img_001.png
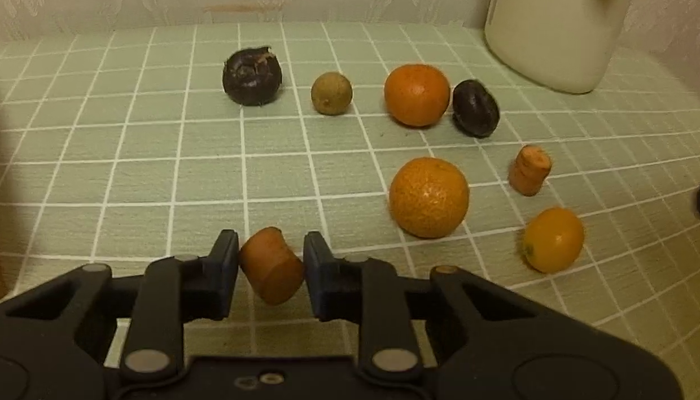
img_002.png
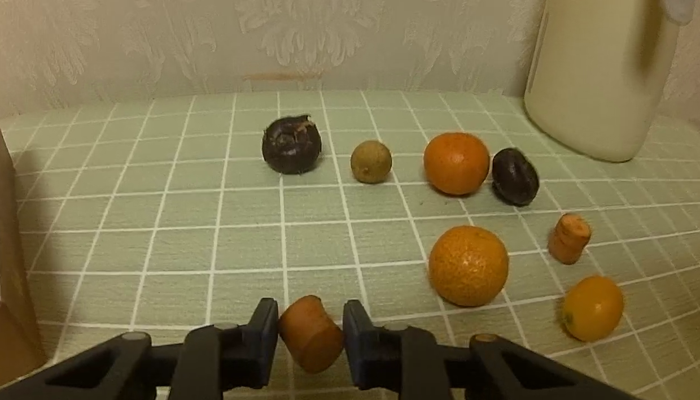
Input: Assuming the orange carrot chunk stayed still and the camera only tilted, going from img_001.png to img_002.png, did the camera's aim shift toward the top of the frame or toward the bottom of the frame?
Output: Toward the top of the frame.
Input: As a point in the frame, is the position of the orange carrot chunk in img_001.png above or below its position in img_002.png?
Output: Above.
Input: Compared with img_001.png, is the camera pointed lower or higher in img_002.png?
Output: Higher.
